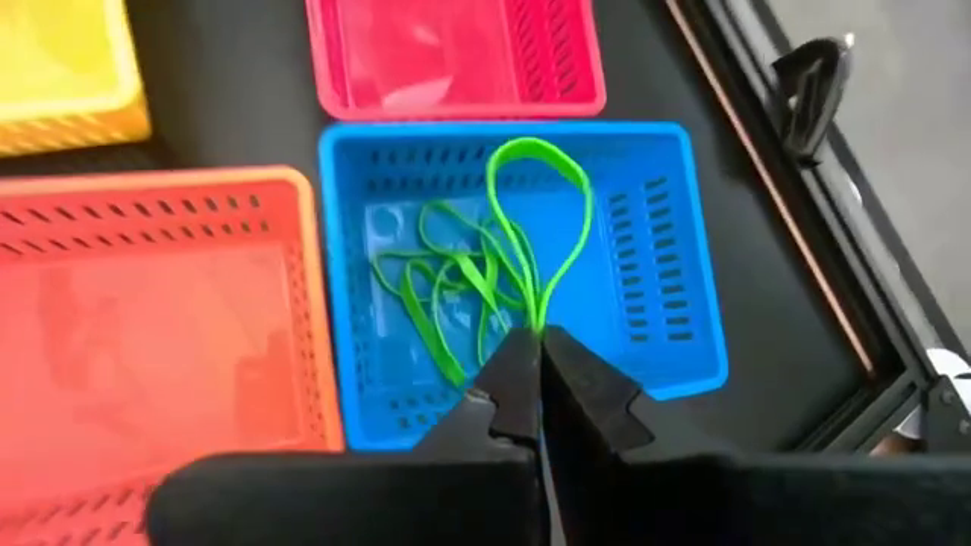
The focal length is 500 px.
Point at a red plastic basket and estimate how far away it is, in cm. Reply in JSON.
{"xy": [419, 59], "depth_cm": 24.2}
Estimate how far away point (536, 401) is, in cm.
7.4
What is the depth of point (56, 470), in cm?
17.9
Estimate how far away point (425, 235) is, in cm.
23.0
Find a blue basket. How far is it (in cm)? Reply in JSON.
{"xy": [634, 304], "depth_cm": 24.6}
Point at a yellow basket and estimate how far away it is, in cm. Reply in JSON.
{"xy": [76, 65], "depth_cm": 19.7}
